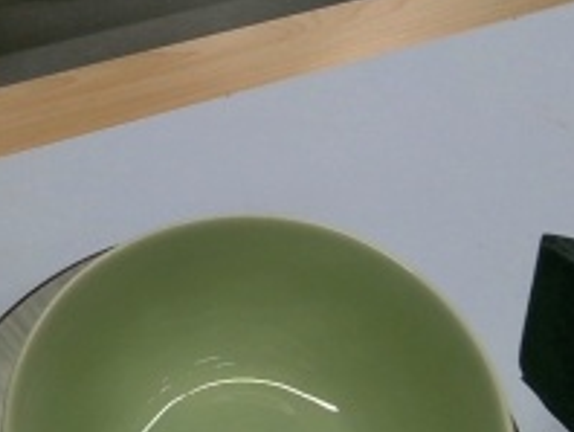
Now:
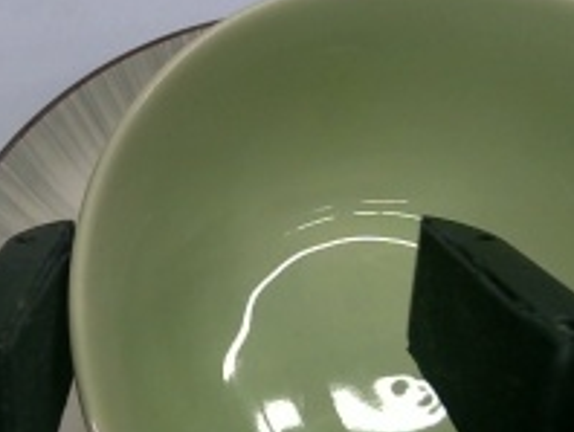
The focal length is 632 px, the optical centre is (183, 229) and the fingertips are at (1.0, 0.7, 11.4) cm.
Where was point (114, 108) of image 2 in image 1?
[34, 317]
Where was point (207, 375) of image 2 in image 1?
out of view
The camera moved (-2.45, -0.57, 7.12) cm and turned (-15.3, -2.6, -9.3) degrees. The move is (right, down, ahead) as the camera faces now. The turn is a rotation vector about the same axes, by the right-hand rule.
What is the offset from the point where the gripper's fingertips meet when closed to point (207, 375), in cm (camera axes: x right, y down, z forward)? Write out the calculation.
Match in image 1: out of view, so can't triangulate
Depth by eye ≈ 13.2 cm
Right of the camera = (x - centre x) · depth / focal length = (207 - 183) · 13.2 / 632 = 0.5 cm
Down from the camera = (y - centre y) · depth / focal length = (375 - 229) · 13.2 / 632 = 3.0 cm
Offset = (right, down, depth) - fingertips = (0.5, 3.0, 13.2) - (1.0, 0.7, 11.4) = (-0.5, 2.3, 1.8) cm
If I closed now, would that point be between the fingertips? no
